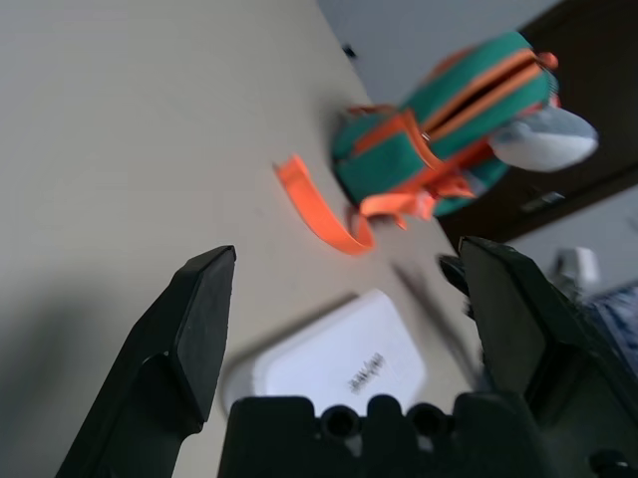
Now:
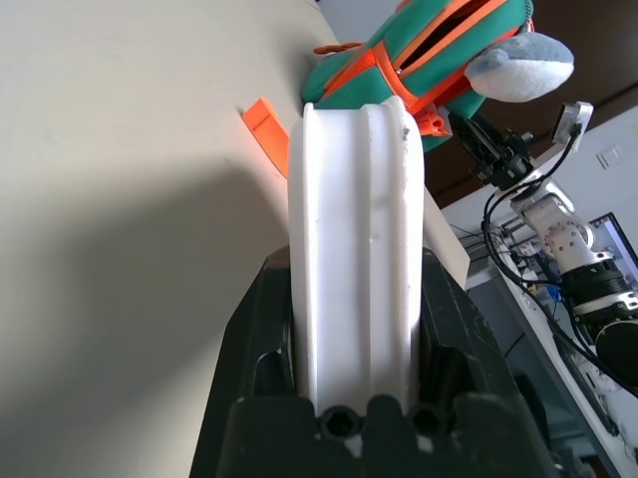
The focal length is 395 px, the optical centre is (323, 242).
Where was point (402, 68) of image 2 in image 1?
[428, 133]
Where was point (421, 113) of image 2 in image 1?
[445, 175]
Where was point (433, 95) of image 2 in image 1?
[457, 159]
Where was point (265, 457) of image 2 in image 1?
on the gripper
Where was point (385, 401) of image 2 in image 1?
on the gripper
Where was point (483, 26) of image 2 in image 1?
[508, 100]
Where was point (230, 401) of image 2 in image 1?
on the gripper
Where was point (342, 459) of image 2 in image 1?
on the gripper
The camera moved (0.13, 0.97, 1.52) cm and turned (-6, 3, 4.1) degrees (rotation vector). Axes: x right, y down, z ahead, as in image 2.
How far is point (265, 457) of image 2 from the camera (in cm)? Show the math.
In image 1: it moves with the camera, so can't triangulate
Estimated depth ≈ 5.6 cm
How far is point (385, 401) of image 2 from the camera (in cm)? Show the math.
In image 1: it moves with the camera, so can't triangulate
Estimated depth ≈ 6.5 cm
